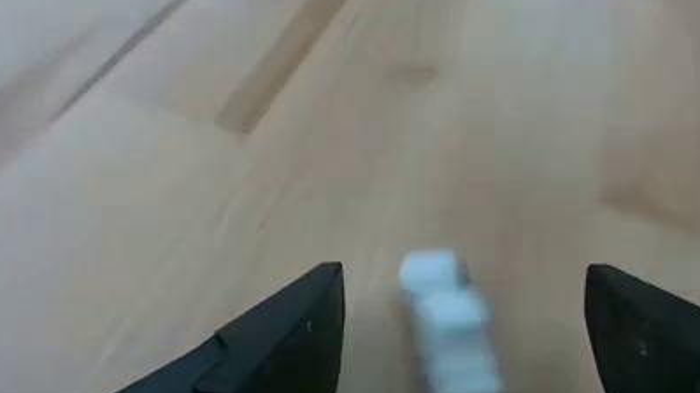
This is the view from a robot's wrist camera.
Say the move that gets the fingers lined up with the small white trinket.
Left: 0.5 centimetres; down: 0.4 centimetres.
